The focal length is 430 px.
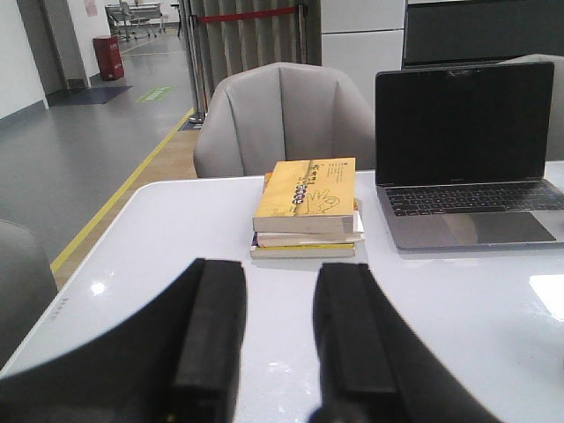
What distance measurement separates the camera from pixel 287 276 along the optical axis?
0.598 m

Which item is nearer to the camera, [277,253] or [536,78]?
[277,253]

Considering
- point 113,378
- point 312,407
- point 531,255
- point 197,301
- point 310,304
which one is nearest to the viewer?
point 113,378

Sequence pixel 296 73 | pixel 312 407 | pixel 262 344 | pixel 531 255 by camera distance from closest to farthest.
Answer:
1. pixel 312 407
2. pixel 262 344
3. pixel 531 255
4. pixel 296 73

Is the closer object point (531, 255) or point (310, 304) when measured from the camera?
point (310, 304)

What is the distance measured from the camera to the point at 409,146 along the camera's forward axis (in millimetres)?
783

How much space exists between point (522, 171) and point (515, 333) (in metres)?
0.405

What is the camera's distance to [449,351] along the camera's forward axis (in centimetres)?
46.3

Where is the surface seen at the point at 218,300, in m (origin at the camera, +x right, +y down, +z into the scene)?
(-0.014, 0.024, 0.096)

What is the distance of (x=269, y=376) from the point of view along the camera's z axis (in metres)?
0.450

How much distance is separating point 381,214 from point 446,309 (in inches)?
9.27

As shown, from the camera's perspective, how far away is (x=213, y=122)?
108.0cm

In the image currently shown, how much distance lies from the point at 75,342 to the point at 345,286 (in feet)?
1.672

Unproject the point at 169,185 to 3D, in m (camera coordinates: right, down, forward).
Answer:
(-0.233, -0.013, 0.893)

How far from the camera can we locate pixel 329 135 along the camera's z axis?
113.9 centimetres

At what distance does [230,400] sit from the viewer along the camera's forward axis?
7.7cm

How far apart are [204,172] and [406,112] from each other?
50.8 centimetres

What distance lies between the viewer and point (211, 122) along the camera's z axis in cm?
108.1

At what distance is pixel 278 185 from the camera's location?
0.714 meters

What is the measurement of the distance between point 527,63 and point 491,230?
30.6 cm

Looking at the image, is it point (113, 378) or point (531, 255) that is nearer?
point (113, 378)

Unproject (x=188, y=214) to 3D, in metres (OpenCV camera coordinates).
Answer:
(-0.170, 0.041, 0.777)

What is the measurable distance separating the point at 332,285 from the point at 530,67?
0.791 metres
